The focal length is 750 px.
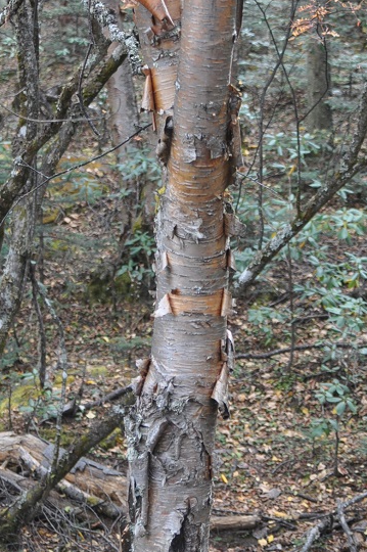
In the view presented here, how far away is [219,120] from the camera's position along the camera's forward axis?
7.76ft

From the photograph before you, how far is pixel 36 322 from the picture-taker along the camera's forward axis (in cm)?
806

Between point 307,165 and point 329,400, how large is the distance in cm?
497

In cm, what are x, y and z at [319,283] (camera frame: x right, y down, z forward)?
(153, 8, 852)

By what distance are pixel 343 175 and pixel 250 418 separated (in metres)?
4.08

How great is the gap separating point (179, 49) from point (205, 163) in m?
0.38

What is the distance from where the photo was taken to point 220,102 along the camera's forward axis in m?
2.34

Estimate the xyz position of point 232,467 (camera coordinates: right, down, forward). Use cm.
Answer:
(42, 163, 665)

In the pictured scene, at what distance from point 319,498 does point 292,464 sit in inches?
19.1

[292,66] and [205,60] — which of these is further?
[292,66]

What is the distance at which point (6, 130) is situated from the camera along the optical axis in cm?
1001

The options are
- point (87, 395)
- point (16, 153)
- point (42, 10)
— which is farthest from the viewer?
point (42, 10)

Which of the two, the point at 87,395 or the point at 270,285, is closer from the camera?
the point at 87,395

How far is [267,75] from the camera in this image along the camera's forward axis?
10809 millimetres

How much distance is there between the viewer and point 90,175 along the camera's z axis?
845 centimetres

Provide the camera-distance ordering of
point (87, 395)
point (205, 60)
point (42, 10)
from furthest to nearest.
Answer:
point (42, 10)
point (87, 395)
point (205, 60)

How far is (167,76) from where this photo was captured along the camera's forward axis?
8.23 ft

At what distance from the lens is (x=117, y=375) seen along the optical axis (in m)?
7.72

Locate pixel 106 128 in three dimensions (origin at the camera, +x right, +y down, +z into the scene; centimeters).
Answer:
(-103, -198, 982)

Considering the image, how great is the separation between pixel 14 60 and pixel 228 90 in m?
11.5

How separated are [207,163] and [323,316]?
6.47 meters

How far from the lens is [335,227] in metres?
5.97
